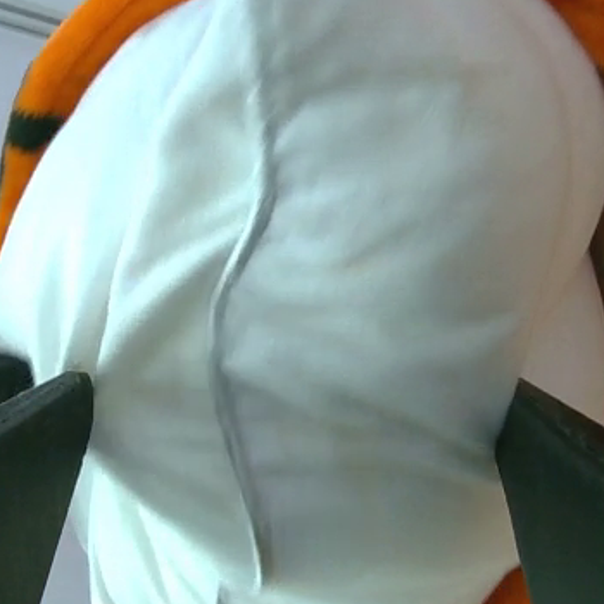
How far forward is the pillow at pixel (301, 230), measured from the fingertips along where the gripper points in m? Number only. 0.009
